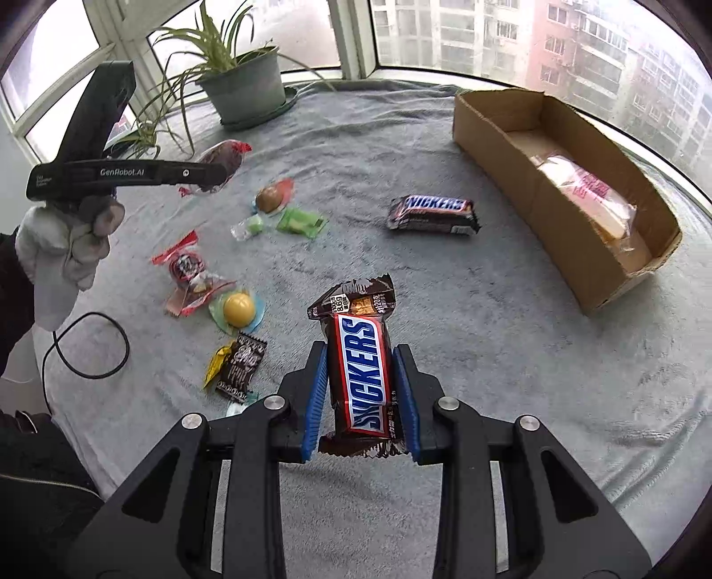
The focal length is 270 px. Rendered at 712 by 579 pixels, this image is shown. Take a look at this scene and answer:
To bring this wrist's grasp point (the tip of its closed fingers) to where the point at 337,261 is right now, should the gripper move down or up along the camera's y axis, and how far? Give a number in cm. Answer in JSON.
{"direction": "up", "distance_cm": 5.3}

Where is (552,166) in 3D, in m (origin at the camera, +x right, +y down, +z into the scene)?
(0.184, -0.108, 0.193)

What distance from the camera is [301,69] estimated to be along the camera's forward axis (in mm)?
452

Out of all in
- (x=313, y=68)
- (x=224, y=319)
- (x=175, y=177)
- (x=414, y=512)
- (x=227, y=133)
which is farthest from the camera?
(x=313, y=68)

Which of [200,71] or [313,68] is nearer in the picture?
[200,71]

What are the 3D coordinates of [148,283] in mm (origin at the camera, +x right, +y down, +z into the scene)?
(-234, 2, 243)

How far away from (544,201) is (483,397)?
0.154 meters

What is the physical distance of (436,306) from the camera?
189 mm

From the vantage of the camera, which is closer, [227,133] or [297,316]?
[297,316]

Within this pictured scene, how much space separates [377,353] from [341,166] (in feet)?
0.767

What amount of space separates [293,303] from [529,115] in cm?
37.4

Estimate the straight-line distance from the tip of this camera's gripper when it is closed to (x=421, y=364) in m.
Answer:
0.060

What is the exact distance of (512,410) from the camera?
0.144 metres

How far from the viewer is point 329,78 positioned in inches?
16.36

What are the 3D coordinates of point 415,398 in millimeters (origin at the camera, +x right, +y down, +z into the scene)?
(18, 37, 80)

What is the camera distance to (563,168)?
7.40 inches

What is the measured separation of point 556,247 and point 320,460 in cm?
23.4

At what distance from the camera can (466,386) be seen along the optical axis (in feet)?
0.519

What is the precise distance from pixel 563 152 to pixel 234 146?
38.2cm

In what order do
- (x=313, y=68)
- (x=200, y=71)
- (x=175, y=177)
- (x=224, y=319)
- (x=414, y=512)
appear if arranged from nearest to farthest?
1. (x=414, y=512)
2. (x=175, y=177)
3. (x=224, y=319)
4. (x=200, y=71)
5. (x=313, y=68)

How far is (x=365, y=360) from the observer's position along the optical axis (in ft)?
0.336

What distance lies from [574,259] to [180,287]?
1.071 feet

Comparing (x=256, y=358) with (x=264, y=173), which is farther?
(x=264, y=173)

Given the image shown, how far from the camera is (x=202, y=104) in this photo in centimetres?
53.3

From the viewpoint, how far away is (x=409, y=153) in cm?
27.7

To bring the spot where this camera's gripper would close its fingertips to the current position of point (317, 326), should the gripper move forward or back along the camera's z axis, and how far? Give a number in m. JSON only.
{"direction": "forward", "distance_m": 0.064}

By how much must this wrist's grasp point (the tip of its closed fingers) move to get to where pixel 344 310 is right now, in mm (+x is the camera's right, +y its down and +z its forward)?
(-7, -24, -14)
